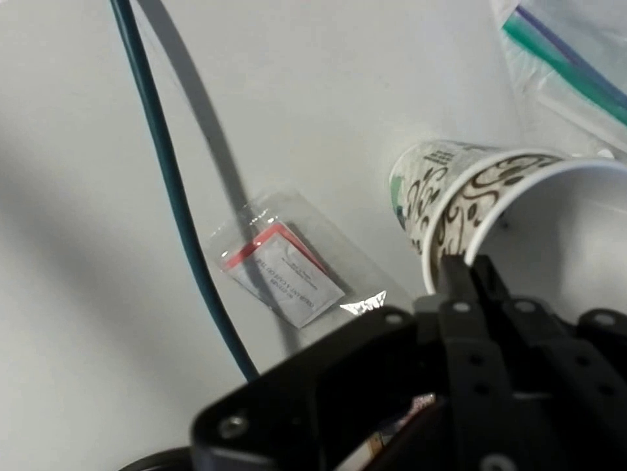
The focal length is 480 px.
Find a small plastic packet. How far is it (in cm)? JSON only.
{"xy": [279, 247], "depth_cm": 30.0}
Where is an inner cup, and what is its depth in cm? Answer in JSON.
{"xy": [578, 236], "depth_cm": 21.3}
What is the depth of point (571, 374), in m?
0.093
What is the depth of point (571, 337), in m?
0.110
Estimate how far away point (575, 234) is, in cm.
21.5
